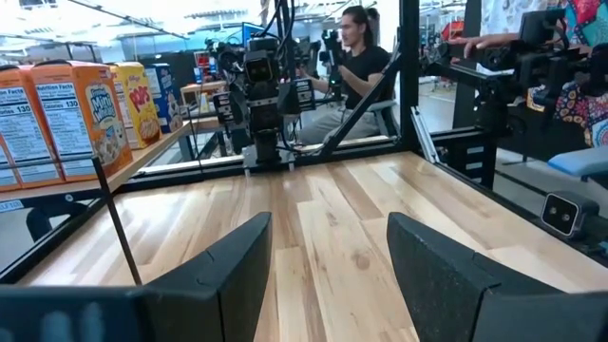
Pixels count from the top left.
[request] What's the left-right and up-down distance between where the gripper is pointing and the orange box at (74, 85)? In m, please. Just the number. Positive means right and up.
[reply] -0.244, 0.035
